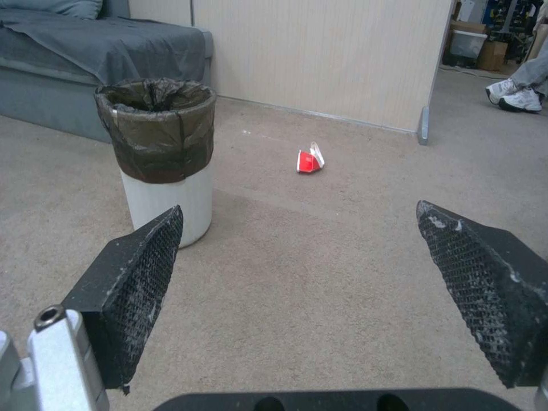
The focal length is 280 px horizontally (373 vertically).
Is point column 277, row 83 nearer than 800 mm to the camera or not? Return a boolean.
false
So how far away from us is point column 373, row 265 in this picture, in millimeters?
653 mm
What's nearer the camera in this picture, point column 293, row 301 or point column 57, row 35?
point column 293, row 301
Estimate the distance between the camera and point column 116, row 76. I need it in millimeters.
983 mm
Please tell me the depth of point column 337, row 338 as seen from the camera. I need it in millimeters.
496 mm
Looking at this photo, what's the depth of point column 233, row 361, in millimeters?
443 mm
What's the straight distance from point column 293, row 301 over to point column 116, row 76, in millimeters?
885 mm
